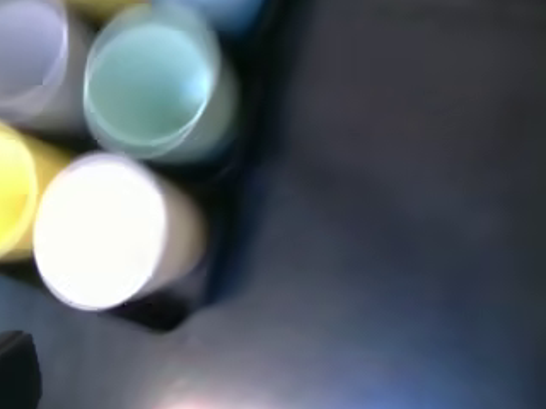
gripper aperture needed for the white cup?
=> ~8.3 centimeters.
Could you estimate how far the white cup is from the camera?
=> ~28.4 centimeters.
